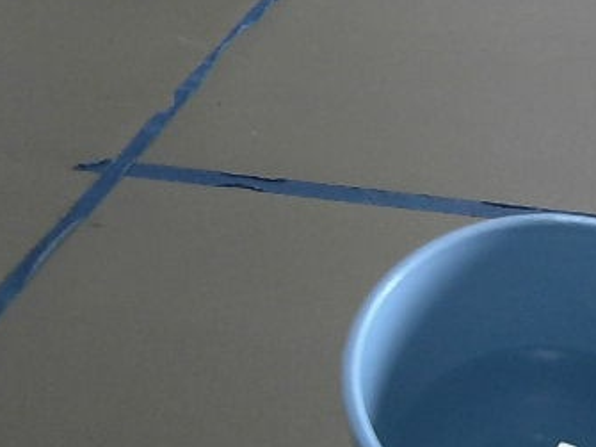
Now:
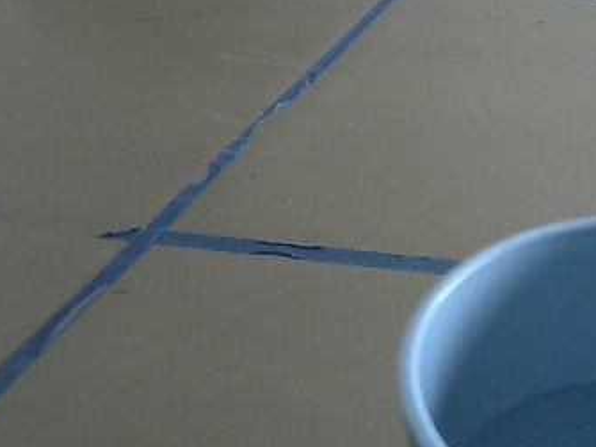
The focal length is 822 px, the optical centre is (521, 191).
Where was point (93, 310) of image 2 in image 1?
[70, 243]
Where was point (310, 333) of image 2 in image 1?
[273, 266]
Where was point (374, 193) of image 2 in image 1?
[335, 122]
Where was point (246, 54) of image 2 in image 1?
out of view
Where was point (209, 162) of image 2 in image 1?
[175, 89]
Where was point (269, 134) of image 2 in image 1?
[234, 58]
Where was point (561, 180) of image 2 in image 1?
[516, 109]
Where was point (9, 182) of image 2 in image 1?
out of view
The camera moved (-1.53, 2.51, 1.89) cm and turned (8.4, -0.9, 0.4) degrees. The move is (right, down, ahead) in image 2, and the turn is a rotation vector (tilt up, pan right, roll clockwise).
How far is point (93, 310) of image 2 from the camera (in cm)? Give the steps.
Same point in image 1: (70, 243)
Lens distortion: small
Without the rotation = (70, 243) rotated by (-8.4, 0.9, -0.4) degrees = (78, 368)
Shift in y = 368 - 310 = 58 px
Pixels from centre = 368 - 191 = 177 px
Depth = (focal length * move down - pixels from centre * move ahead) / shift = (822 * 2.51 - 177 * 1.89) / 58 = (2063.22 - 334.53) / 58 = 1728.69 / 58 = 29.8 cm
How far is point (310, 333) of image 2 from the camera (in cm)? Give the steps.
Same point in image 1: (273, 266)
Lens distortion: small
Without the rotation = (273, 266) rotated by (-8.4, 0.9, -0.4) degrees = (282, 391)
Shift in y = 391 - 333 = 58 px
Pixels from centre = 391 - 191 = 200 px
Depth = (focal length * move down - pixels from centre * move ahead) / shift = (822 * 2.51 - 200 * 1.89) / 58 = (2063.22 - 378) / 58 = 1685.22 / 58 = 29.1 cm
